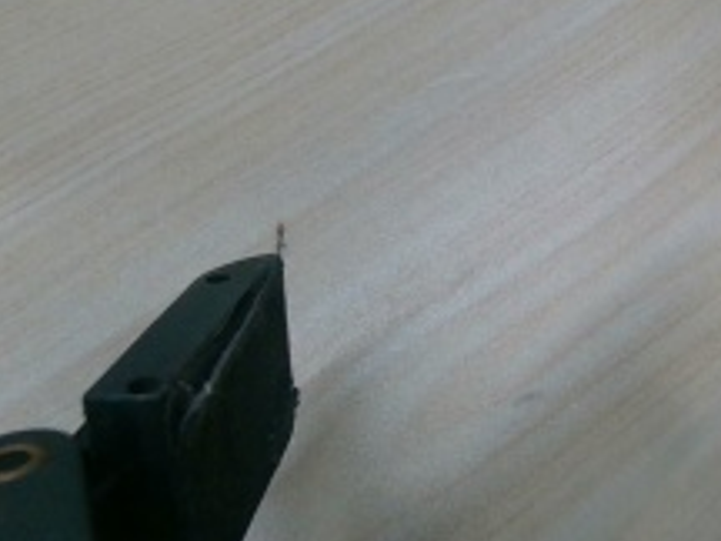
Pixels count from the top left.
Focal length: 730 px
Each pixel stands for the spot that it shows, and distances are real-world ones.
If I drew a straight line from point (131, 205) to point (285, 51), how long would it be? 4.3 cm.
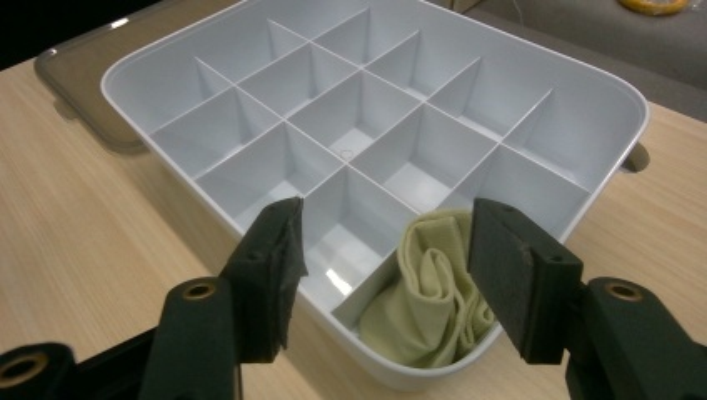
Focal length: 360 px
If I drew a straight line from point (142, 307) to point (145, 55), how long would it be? 18.3 cm.
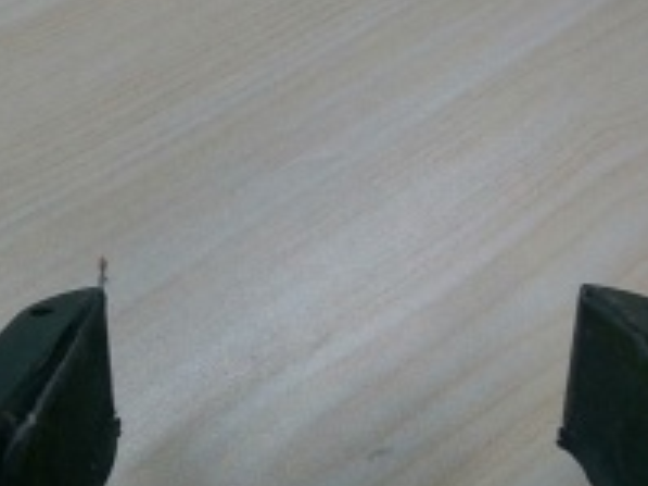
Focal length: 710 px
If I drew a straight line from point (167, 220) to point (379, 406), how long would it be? 5.7 cm.
